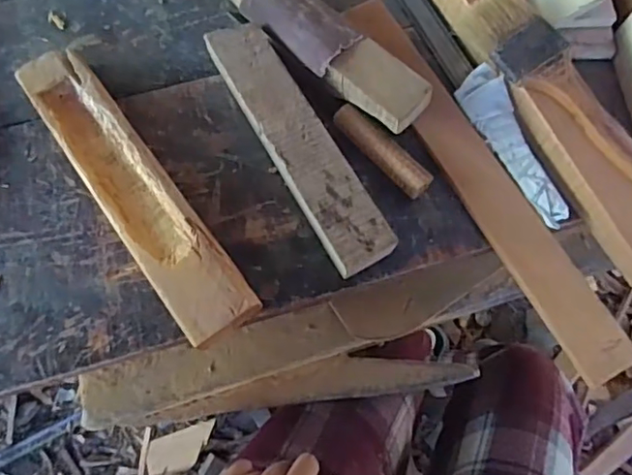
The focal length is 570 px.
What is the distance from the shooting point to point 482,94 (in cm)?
43.5

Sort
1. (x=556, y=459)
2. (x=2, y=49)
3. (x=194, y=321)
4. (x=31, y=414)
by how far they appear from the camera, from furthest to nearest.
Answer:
(x=31, y=414)
(x=556, y=459)
(x=2, y=49)
(x=194, y=321)

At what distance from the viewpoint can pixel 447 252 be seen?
420 millimetres

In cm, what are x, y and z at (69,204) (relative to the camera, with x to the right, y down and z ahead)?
(-18.8, -2.7, 42.7)

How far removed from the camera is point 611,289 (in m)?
1.14

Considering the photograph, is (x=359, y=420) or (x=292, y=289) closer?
(x=292, y=289)

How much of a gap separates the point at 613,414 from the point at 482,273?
0.71m

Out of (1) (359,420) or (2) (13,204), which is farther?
(1) (359,420)

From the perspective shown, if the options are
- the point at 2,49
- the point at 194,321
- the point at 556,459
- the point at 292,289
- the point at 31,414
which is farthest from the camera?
the point at 31,414

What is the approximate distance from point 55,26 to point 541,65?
402 millimetres

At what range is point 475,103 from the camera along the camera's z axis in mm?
438

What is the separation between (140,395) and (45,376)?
0.10 metres

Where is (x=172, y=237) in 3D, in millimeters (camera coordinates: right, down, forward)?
(-99, -2, 392)

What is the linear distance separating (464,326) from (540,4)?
2.562ft

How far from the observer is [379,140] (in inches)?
16.57

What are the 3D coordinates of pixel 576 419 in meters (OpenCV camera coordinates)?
(0.258, 0.178, 0.590)

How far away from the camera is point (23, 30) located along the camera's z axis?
0.47m

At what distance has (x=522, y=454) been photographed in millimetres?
527

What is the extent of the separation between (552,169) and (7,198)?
1.360 feet

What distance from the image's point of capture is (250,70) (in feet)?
1.39

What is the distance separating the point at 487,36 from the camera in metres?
0.42

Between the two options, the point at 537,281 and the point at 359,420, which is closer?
the point at 537,281

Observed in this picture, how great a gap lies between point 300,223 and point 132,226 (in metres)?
0.12
